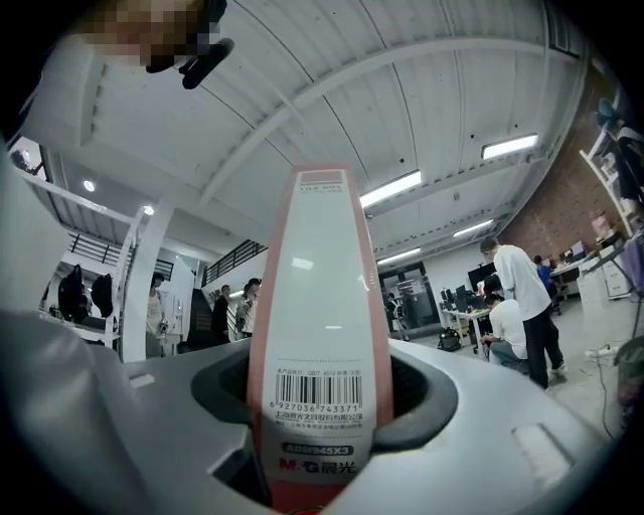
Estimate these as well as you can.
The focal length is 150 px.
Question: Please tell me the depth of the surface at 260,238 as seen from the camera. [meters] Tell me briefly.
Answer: Somewhere near 2.64 m.

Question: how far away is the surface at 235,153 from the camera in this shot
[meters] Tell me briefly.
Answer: Looks like 1.24 m.

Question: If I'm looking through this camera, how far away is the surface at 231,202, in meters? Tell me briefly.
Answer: 2.04 m from the camera.

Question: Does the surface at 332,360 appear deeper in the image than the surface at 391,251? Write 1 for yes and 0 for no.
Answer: 0

